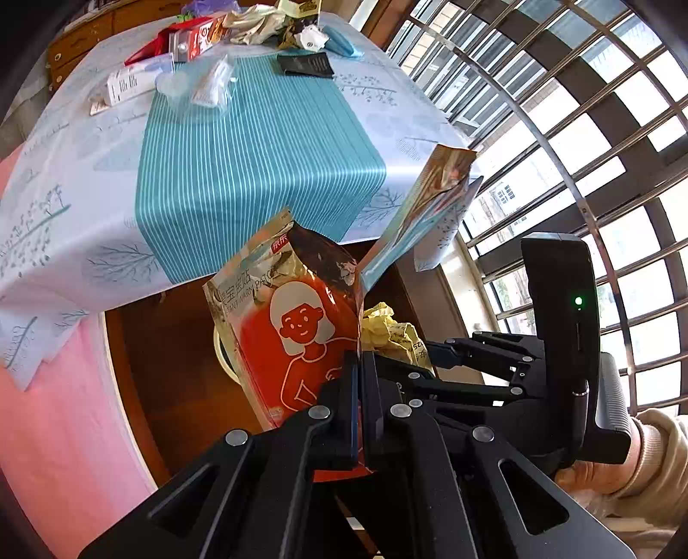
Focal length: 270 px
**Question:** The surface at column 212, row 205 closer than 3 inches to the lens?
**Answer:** nope

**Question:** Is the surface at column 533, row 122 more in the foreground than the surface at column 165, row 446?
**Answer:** yep

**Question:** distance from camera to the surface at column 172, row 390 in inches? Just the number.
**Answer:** 23.5

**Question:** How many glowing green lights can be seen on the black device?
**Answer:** One green light

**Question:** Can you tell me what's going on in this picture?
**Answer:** A hand-held black gripper is in front of a cloth-covered table with assorted packets and wrappers on it, beside a window with metal bars.

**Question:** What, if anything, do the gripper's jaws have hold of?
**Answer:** They are holding a shiny red and orange packet with a cartoon person printed on it.

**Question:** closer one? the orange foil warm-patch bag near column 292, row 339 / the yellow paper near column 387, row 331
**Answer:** orange foil warm-patch bag

